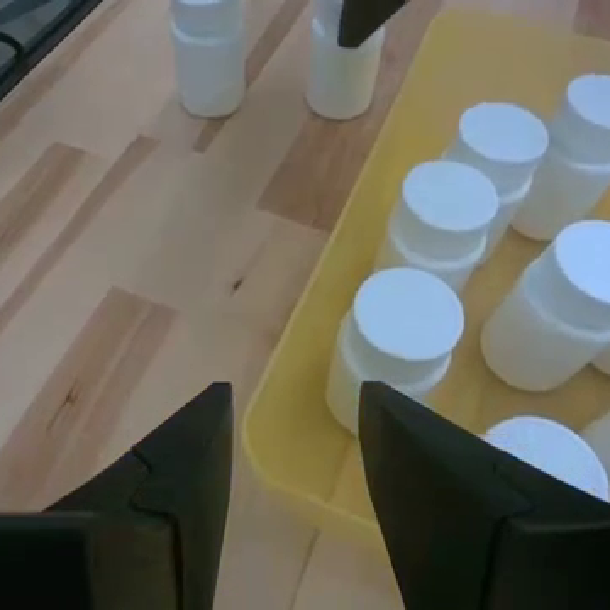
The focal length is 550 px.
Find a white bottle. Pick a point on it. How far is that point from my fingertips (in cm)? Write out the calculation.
Where the fingertips would meet: pixel (298, 402), depth ≈ 10.9 cm
White bottle: pixel (583, 288), depth ≈ 18.1 cm
Forward = object depth − fingertip depth = 18.1 − 10.9 = 7.2 cm
Right of the fingertips ≈ 10.2 cm
Down from the fingertips ≈ -2.5 cm
Total distance = √(forward² + right² + down²) = √(7.2² + 10.2² + (-2.5)²) = 12.7 cm
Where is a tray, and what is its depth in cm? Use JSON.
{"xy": [488, 58], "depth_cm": 27.7}
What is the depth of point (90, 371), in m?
0.25
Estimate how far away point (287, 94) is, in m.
0.34
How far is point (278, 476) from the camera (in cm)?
22.1
